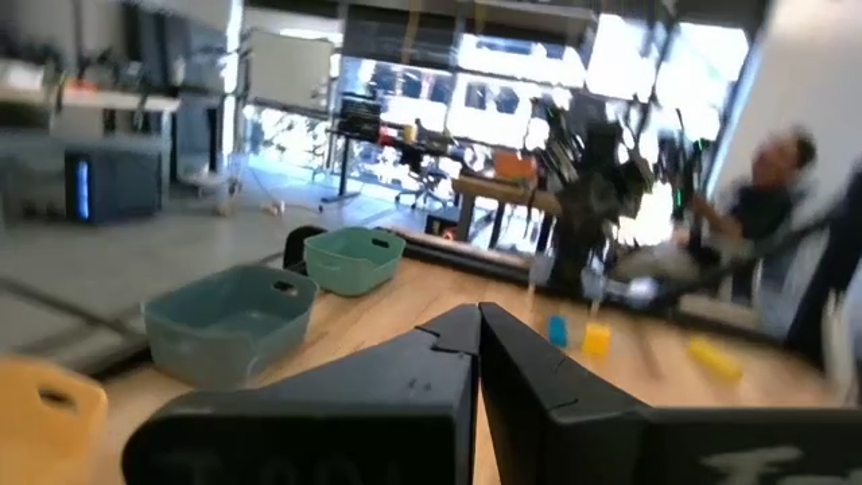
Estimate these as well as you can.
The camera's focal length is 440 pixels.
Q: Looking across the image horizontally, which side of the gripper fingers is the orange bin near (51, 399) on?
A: left
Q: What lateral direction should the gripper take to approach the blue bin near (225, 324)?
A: left
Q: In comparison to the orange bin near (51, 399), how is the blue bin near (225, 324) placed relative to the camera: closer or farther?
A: farther
